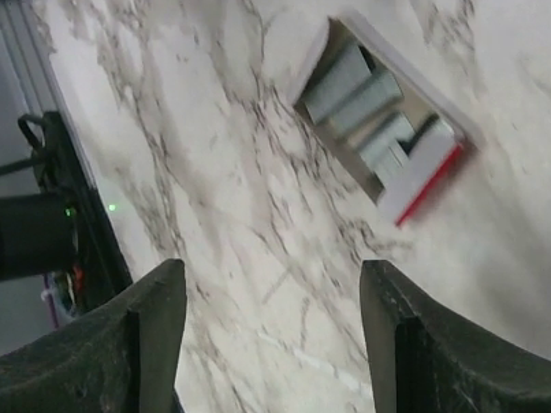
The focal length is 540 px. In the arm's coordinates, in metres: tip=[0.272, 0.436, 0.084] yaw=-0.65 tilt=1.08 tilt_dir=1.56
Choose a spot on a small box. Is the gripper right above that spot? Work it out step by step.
Small box: pixel (409, 166)
Where the gripper would land: (413, 240)
Gap right in the image ≈ -0.001 m
Gap up in the image ≈ 0.027 m
Image right, in the arm's axes = (cos(yaw), sin(yaw)) = (cos(-0.65), sin(-0.65)) = (0.796, -0.605)
Image up, in the arm's axes = (-sin(yaw), cos(yaw)) = (0.605, 0.796)
Move = gap right × image right + gap up × image up = -0.001 × (0.796, -0.605) + 0.027 × (0.605, 0.796) = (0.016, 0.022) m
Target = tip + move = (0.272, 0.436) + (0.016, 0.022) = (0.288, 0.458) m
Length of the move = √(0.016² + 0.022²) = 0.027 m
Lined up (within 0.02 m)? 0.027 ≥ 0.02, so no
